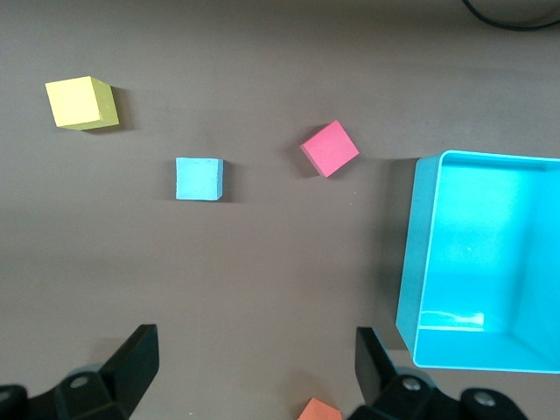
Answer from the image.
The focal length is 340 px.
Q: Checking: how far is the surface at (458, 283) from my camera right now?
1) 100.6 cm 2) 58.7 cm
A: 2
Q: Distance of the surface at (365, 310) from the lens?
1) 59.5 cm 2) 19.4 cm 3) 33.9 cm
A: 1
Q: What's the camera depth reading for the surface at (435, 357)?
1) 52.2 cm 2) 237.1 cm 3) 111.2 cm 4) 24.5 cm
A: 1
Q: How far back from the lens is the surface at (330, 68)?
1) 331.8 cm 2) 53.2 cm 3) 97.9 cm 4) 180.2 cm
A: 2
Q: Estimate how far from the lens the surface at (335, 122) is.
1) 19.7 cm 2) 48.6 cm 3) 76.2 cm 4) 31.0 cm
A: 2
